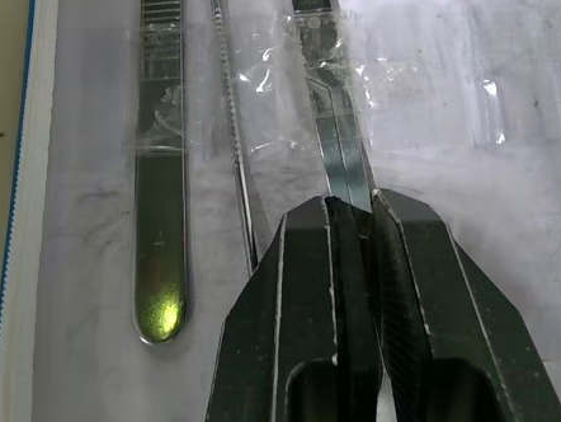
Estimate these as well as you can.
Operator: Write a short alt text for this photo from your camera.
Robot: Dark gripper jaws reach toward slim metal instruments held down by clear tape on a pale surface.
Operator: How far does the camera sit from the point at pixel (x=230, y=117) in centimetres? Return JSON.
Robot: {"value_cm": 10.5}
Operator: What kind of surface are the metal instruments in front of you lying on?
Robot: A pale, slightly smudged flat surface
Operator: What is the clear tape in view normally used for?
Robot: Clear tape is normally used to stick things together or hold them in place.
